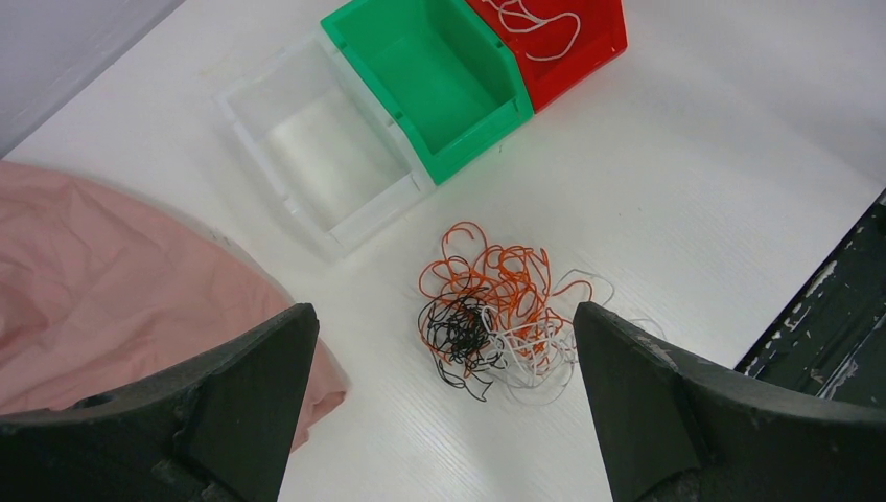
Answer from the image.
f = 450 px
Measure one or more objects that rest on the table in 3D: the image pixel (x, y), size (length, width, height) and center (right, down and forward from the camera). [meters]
white plastic bin: [343, 168]; [0.180, 0.118, 0.076]; [-0.108, -0.096, 0.437] m

